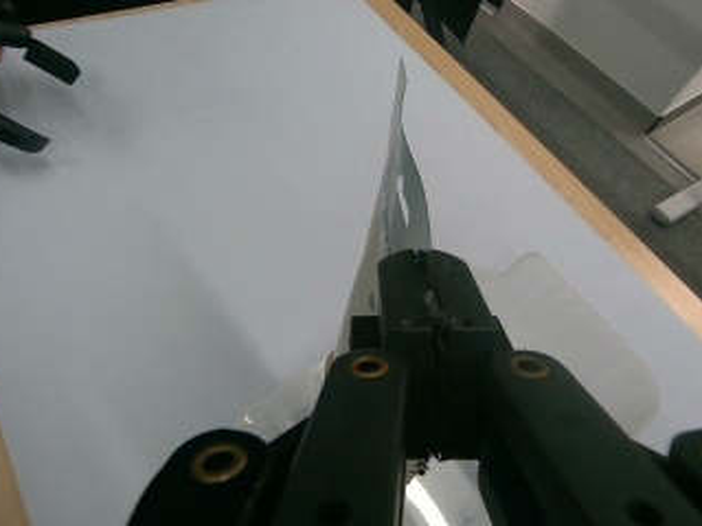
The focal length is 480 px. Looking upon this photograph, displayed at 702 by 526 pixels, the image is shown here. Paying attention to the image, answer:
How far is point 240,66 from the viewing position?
0.52 m

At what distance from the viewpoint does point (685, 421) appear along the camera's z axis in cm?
37.8

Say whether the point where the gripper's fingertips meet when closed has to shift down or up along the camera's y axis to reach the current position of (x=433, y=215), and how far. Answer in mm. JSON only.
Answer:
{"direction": "up", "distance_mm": 51}

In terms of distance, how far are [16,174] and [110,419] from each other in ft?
0.76

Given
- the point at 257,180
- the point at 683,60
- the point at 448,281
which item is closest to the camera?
the point at 448,281

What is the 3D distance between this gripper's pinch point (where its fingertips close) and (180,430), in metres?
0.27

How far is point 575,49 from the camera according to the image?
1613mm

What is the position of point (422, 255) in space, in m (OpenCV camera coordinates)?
(0.019, -0.002, 0.124)

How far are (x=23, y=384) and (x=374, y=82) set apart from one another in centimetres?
42.9

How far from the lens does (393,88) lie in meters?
0.53

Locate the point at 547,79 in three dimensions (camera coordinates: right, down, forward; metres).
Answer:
(0.684, -0.638, 1.615)

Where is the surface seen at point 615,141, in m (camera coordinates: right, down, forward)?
(0.866, -0.399, 1.505)

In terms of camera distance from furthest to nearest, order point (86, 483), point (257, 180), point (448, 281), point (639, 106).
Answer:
point (639, 106)
point (257, 180)
point (86, 483)
point (448, 281)

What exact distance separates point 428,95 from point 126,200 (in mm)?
334

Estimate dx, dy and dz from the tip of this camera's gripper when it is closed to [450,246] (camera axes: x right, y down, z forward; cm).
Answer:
(7.7, -2.2, 32.2)

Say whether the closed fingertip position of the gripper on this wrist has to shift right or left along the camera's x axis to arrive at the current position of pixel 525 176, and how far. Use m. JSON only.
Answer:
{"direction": "right", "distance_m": 0.169}

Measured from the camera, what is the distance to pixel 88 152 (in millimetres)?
433

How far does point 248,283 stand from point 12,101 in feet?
0.94

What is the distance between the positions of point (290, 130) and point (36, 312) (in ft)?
0.88

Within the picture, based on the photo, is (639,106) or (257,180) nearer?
(257,180)

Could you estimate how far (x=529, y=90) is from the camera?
1.57 metres

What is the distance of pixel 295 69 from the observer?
527mm

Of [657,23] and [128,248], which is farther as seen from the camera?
[657,23]

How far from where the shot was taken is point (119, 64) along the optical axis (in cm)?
49.4

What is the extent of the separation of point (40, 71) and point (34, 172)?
12.7 centimetres

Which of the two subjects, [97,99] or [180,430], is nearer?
[180,430]

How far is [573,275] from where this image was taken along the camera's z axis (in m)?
0.44
